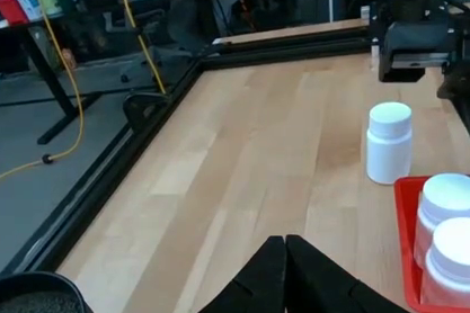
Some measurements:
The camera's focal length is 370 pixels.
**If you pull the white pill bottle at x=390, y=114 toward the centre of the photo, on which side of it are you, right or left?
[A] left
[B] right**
A

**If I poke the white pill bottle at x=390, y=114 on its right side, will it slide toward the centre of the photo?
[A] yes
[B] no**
A

